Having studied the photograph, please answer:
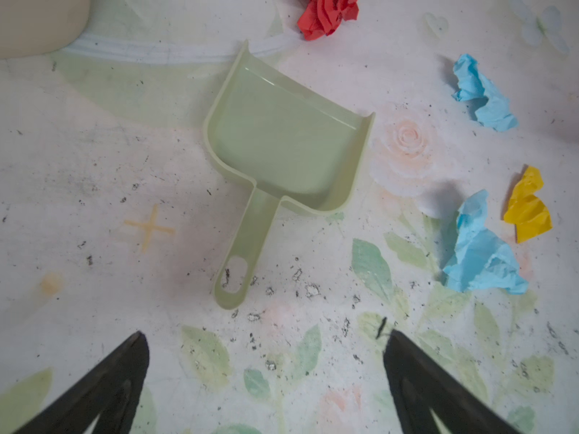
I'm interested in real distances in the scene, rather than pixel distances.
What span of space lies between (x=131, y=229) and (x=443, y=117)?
311 millimetres

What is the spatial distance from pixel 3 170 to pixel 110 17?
0.134m

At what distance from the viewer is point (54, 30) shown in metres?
0.150

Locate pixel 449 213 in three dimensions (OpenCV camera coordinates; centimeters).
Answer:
(15.1, -0.4, 24.8)

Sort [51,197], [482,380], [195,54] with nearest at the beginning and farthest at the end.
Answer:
[51,197] < [195,54] < [482,380]

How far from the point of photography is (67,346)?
136mm

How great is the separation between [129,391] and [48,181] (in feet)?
0.477

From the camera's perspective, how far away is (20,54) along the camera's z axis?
0.149m

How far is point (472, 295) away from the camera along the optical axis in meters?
0.237

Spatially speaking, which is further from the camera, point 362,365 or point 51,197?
point 362,365

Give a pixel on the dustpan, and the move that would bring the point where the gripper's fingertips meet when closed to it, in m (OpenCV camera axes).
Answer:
[282, 143], offset (0.003, -0.107, 0.110)

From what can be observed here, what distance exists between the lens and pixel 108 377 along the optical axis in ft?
0.232

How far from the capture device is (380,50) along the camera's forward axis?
0.859 ft

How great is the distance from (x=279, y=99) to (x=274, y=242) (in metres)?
0.118

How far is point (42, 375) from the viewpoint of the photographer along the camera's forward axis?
13.0 centimetres

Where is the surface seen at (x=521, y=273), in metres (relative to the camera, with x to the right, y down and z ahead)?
(0.224, 0.051, 0.262)

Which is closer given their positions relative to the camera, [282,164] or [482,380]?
[282,164]

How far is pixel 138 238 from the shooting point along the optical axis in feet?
0.518
